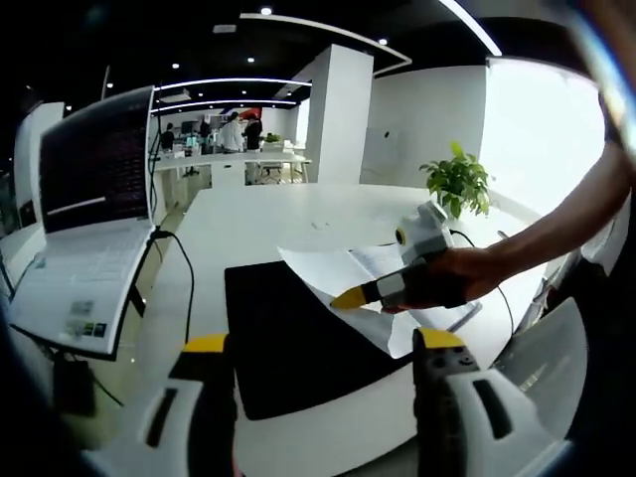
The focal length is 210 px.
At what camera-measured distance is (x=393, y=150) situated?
3145mm

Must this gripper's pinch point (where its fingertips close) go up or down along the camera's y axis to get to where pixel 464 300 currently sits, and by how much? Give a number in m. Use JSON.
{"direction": "down", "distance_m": 0.024}

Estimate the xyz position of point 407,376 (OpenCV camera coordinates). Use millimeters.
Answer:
(120, 193, 228)

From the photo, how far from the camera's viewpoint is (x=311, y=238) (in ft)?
1.920

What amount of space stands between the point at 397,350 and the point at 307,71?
18.328 feet

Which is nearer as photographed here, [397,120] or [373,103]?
[397,120]

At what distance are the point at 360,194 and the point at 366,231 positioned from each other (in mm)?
477

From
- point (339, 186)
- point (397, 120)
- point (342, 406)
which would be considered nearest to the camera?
point (342, 406)

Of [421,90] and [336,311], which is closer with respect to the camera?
[336,311]

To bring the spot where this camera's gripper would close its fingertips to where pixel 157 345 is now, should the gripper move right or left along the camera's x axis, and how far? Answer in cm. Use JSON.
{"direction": "left", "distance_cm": 25.8}

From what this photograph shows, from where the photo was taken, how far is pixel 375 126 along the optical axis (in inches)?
139.15

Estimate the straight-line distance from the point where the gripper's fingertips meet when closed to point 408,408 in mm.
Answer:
203

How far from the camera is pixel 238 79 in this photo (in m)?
3.660

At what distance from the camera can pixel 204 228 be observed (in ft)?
1.898

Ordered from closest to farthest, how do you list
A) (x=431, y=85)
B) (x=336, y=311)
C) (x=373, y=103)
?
(x=336, y=311)
(x=431, y=85)
(x=373, y=103)

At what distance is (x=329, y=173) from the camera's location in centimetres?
302.4

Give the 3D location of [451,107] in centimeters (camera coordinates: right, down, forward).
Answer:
(179.7, -180.9, 207.3)

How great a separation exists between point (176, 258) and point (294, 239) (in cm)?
31.9

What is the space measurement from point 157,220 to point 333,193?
241.7 centimetres

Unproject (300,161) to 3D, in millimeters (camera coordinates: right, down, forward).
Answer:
(-268, -956, 2484)

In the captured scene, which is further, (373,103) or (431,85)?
(373,103)

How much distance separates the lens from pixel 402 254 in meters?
0.287

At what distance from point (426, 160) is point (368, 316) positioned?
309.3cm

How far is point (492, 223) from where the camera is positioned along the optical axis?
38.65 inches

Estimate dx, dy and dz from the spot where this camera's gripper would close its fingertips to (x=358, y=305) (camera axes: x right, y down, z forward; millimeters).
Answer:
(41, 25, 132)

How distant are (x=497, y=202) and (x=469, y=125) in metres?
1.060

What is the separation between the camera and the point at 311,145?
2999 mm
